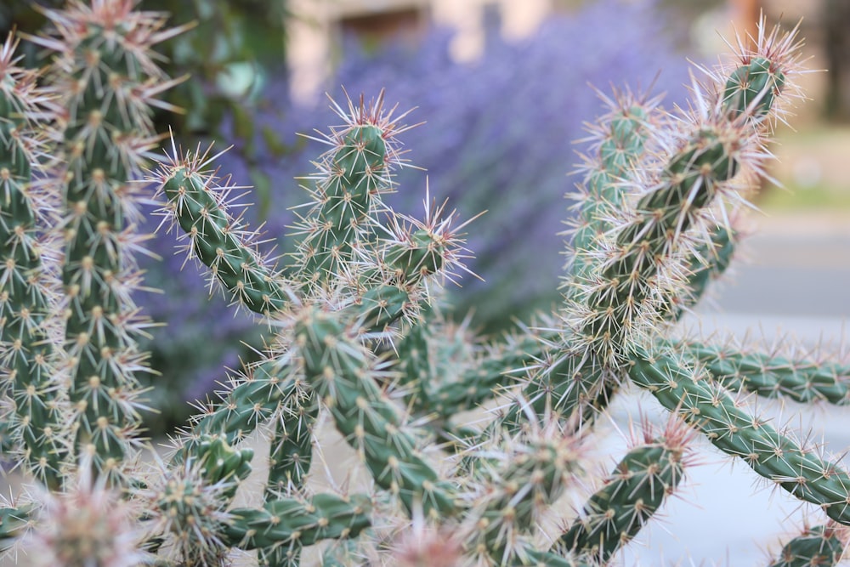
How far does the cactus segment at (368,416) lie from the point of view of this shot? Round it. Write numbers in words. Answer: twenty-three inches
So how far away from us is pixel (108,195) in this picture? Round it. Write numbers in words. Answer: twenty-three inches
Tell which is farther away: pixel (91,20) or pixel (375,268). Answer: pixel (375,268)
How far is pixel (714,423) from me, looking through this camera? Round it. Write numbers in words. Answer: twenty-eight inches
